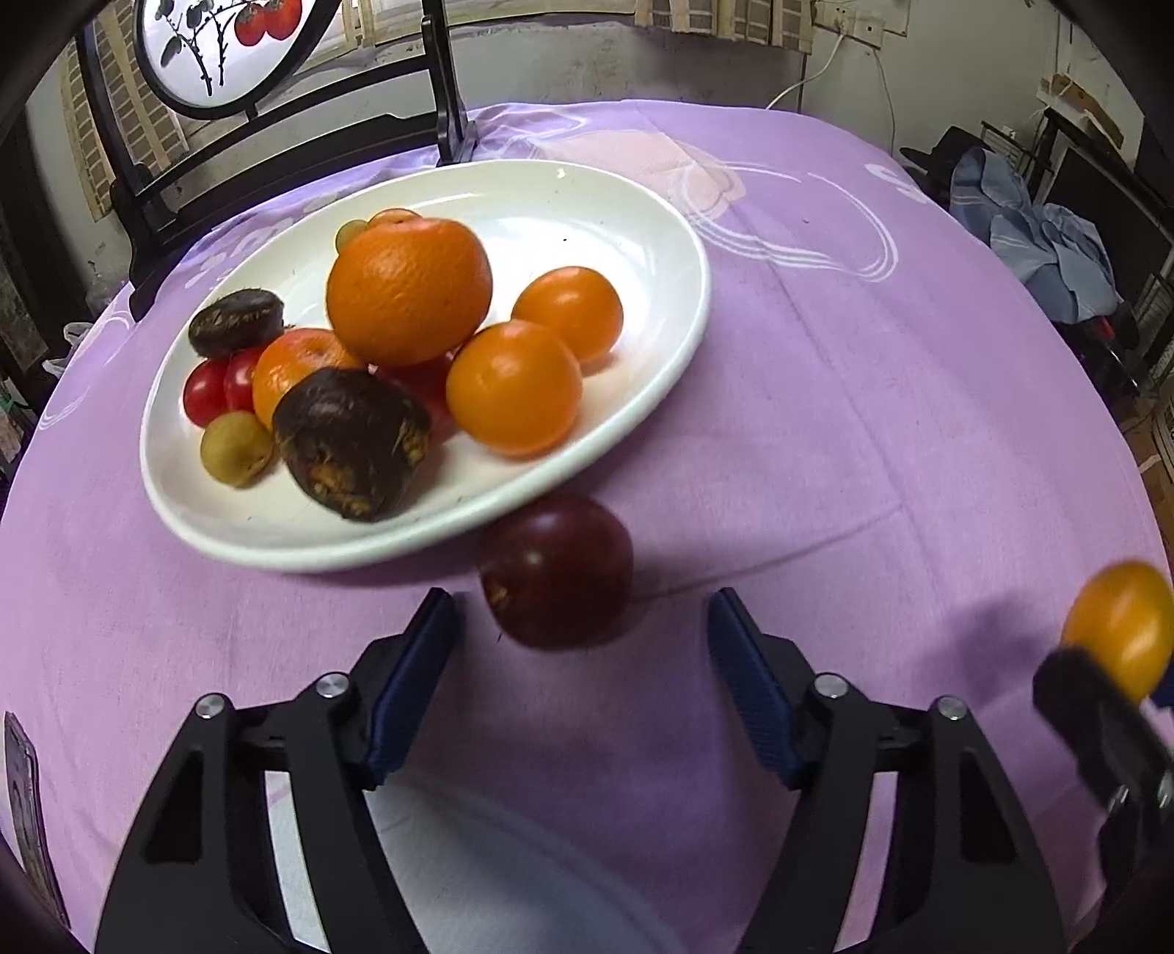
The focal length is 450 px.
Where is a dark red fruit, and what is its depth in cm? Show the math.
Location: (556, 564)
Opposite edges: (483, 590), (632, 553)
Apparent span = sqrt((632 - 483)**2 + (590 - 553)**2) = 154 px
Actual span ~ 3.6 cm
Depth = focal length * actual span / apparent span = 450 * 3.6 / 154 = 10.5 cm
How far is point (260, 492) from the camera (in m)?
0.133
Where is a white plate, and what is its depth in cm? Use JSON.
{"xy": [540, 216], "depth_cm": 21.5}
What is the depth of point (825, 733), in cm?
6.3
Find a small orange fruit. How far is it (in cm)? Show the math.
Location: (515, 382)
Opposite edges: (457, 353), (575, 420)
Apparent span = sqrt((575 - 457)**2 + (420 - 353)**2) = 136 px
Actual span ~ 3.5 cm
Depth = focal length * actual span / apparent span = 450 * 3.5 / 136 = 11.6 cm
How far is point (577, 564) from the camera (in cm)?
9.7
